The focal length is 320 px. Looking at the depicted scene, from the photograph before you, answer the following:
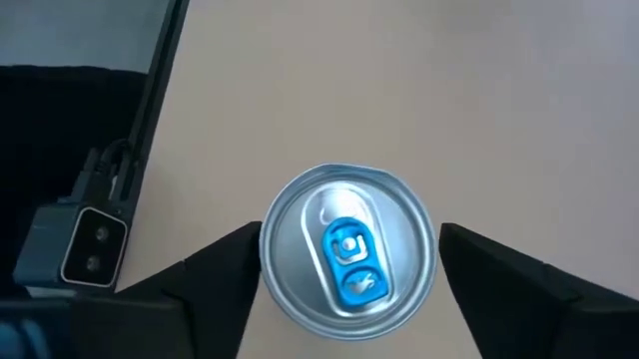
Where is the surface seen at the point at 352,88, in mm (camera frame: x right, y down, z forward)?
(26, -80, 280)

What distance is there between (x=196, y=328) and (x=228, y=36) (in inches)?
11.84

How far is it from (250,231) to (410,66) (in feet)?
0.83

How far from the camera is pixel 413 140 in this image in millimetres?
257

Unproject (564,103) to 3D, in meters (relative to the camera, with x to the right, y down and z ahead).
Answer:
(0.210, -0.068, 0.279)

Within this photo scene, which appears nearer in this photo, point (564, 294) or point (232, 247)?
point (564, 294)

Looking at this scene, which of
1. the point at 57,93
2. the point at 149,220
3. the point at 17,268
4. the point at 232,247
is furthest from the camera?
the point at 57,93

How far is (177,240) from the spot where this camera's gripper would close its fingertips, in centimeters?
15.0

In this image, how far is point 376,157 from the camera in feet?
0.82

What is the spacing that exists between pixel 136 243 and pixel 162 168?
0.06 m

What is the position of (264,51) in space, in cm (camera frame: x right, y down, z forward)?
(-5.5, -12.0, 29.7)

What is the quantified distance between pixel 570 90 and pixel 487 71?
73 millimetres

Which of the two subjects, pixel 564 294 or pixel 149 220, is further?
pixel 149 220

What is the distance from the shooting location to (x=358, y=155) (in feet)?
0.82

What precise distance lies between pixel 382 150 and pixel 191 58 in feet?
0.63

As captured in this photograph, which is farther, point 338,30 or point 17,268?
point 338,30

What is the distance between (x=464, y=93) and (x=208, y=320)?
28.0cm

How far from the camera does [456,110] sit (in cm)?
27.2

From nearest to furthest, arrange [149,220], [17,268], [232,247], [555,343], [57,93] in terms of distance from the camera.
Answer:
[555,343]
[232,247]
[17,268]
[149,220]
[57,93]

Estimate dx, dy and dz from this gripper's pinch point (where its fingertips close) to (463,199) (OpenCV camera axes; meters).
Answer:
(0.091, -0.005, 0.125)

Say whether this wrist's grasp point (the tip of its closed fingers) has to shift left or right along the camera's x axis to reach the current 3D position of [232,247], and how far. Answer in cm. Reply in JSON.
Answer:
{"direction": "left", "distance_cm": 3.4}

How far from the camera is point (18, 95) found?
0.27 m

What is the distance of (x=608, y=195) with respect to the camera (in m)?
0.24

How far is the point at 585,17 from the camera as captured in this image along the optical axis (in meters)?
0.33

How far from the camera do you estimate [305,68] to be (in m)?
0.29

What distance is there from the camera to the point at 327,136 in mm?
256

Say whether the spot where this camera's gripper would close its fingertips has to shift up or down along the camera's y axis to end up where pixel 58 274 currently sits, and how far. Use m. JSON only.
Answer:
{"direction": "down", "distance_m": 0.033}
